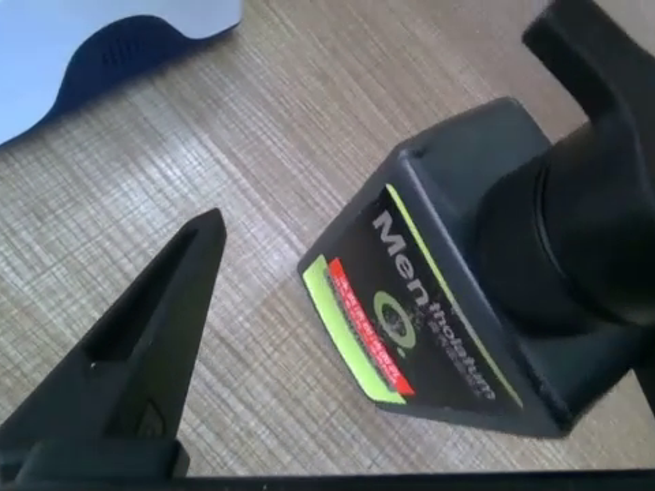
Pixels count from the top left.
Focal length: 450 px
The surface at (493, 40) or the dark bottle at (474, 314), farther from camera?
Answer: The surface at (493, 40) is the more distant one.
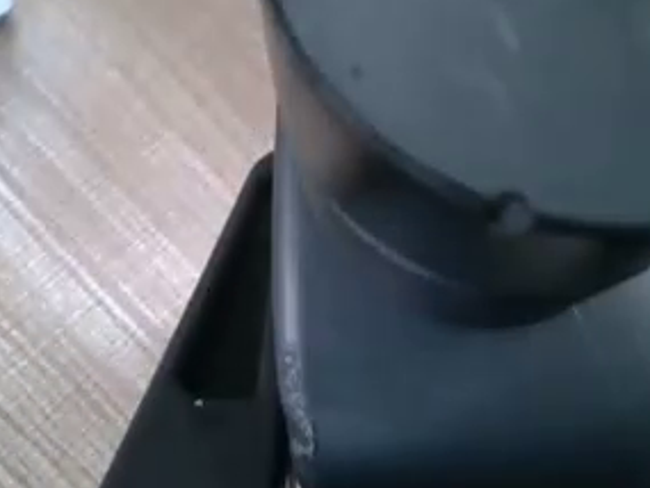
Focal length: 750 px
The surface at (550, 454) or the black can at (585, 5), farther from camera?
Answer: The surface at (550, 454) is the more distant one.
